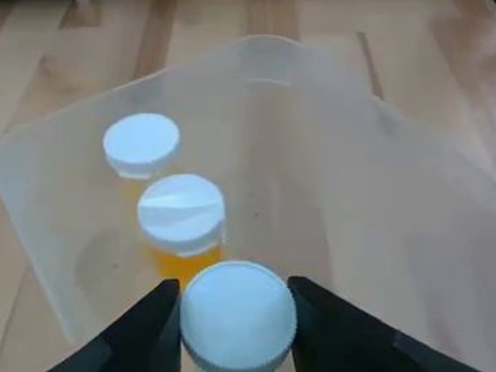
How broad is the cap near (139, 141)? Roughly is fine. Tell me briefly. The cap near (139, 141): about 1 inch.
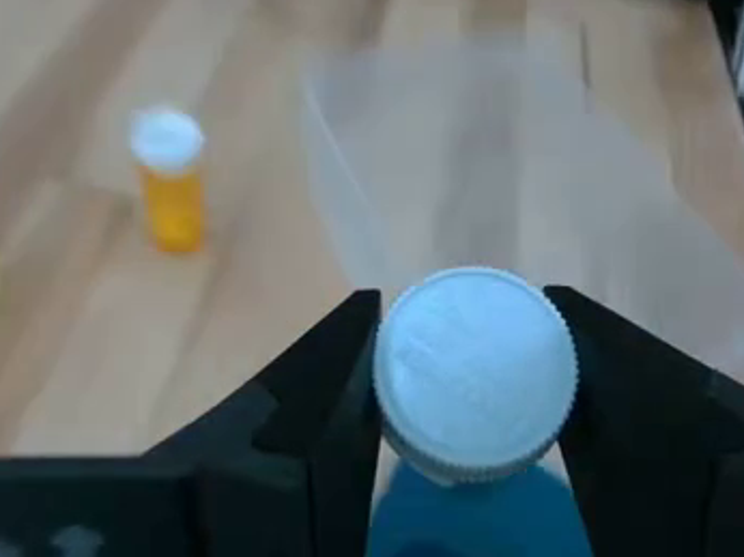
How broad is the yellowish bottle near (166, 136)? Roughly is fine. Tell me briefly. The yellowish bottle near (166, 136): about 1 inch.
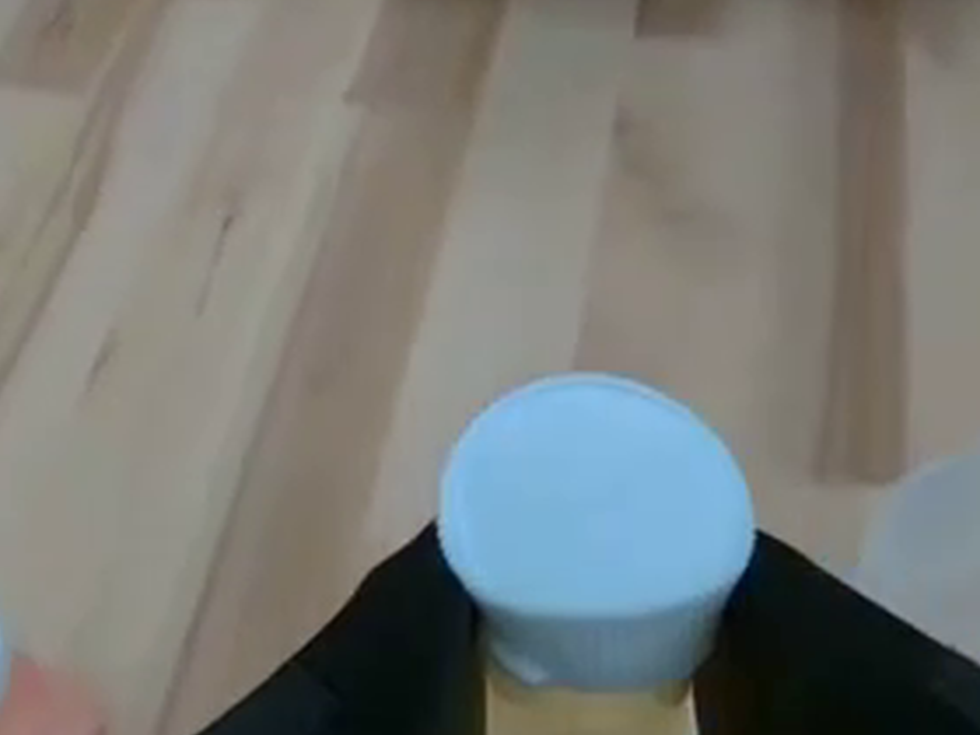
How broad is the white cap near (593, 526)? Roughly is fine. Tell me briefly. The white cap near (593, 526): about 1 inch.
